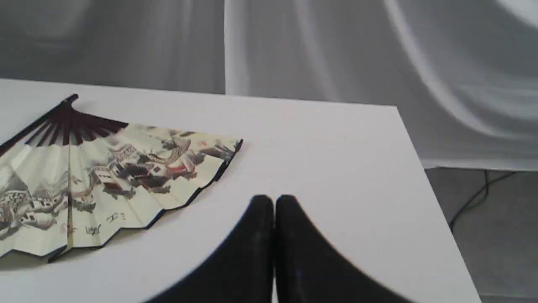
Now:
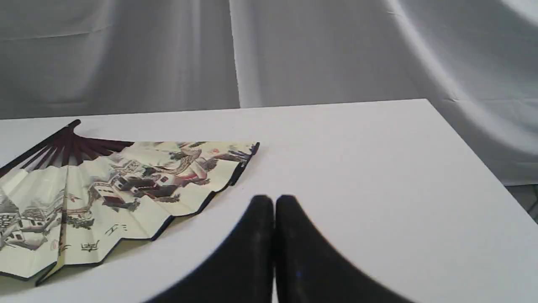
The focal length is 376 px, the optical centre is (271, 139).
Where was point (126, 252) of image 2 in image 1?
[124, 238]
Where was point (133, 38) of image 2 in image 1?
[129, 4]
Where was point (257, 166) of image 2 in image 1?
[240, 163]
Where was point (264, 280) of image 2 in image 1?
on the gripper
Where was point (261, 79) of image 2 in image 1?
[250, 58]
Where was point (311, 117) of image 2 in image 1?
[292, 113]
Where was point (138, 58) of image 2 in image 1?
[132, 24]
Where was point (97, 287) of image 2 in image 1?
[101, 268]
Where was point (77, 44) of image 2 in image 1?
[71, 4]
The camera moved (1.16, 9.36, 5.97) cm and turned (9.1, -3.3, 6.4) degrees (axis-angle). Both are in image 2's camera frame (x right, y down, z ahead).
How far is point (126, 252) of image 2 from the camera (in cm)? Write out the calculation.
In image 1: (124, 238)
Lens distortion: small
With the camera's turn undone = (124, 238) rotated by (-9.1, 3.3, -6.4) degrees = (156, 318)
Disparity in y = 318 − 252 = 66 px
Pixels from centre = 318 − 139 = 179 px
Depth = (focal length × move down − pixels from centre × move ahead) / disparity = (376 × 9.36 − 179 × 5.97) / 66 = (3519.36 − 1068.63) / 66 = 2450.73 / 66 = 37.1 cm
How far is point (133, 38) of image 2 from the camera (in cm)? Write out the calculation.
In image 1: (129, 4)
Lens distortion: small
With the camera's turn undone = (129, 4) rotated by (-9.1, 3.3, -6.4) degrees = (148, 84)
Disparity in y = 84 − 38 = 46 px
Pixels from centre = 84 − 139 = -55 px
Depth = (focal length × move down − pixels from centre × move ahead) / disparity = (376 × 9.36 − (-55) × 5.97) / 46 = (3519.36 − (-328.35)) / 46 = 3847.71 / 46 = 83.6 cm
